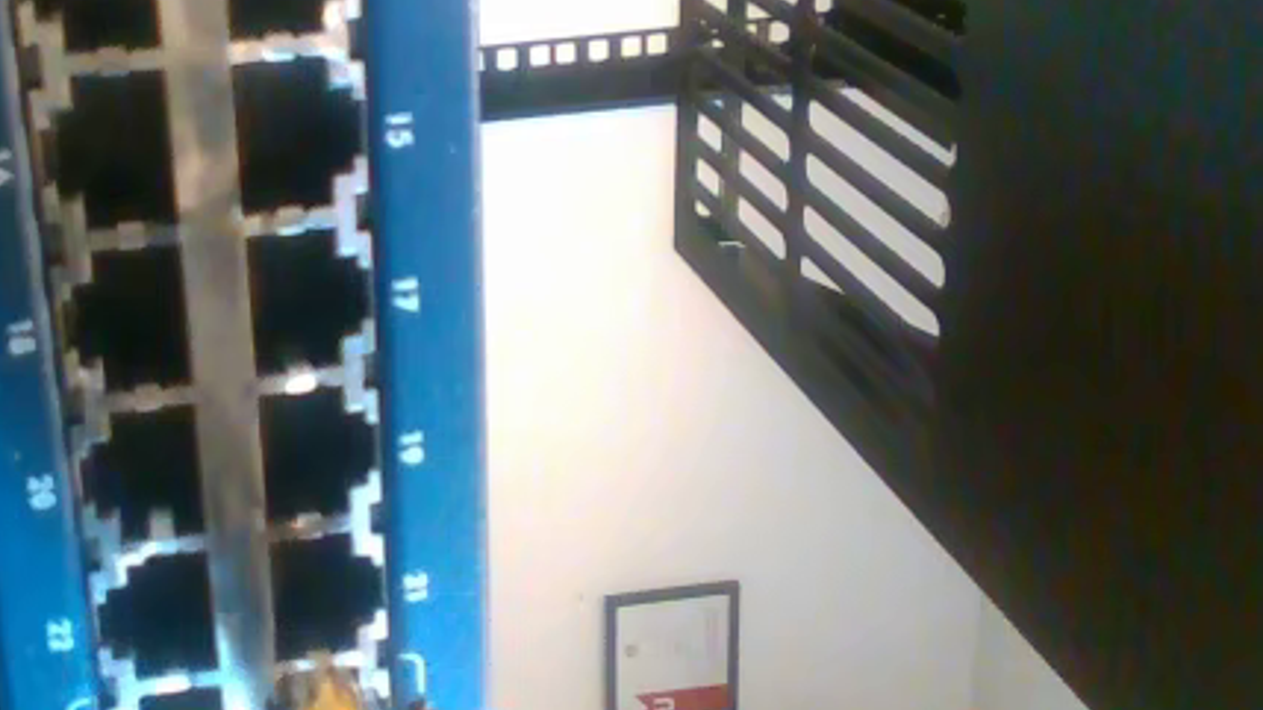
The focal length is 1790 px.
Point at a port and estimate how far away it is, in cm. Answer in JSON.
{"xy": [295, 110], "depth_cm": 13.8}
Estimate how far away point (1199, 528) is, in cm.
31.3
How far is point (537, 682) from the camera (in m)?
3.24
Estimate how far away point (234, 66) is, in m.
0.14
